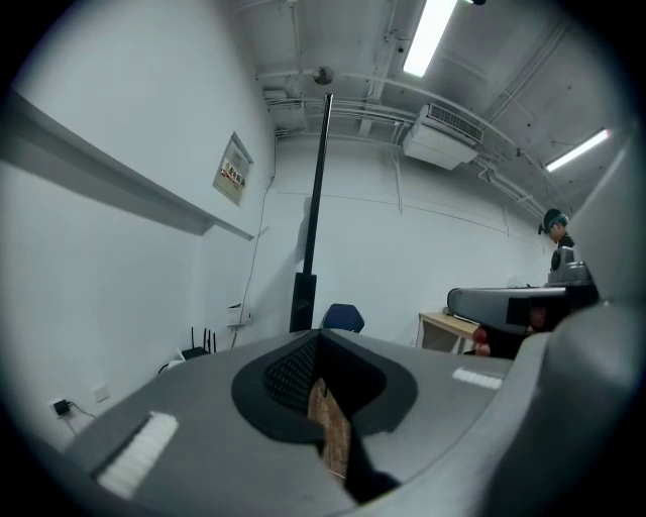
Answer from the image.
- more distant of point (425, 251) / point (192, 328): point (425, 251)
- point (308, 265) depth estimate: 0.28 meters
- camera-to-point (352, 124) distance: 1.87 meters
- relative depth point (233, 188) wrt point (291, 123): -0.45 meters
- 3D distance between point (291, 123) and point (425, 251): 2.54 meters
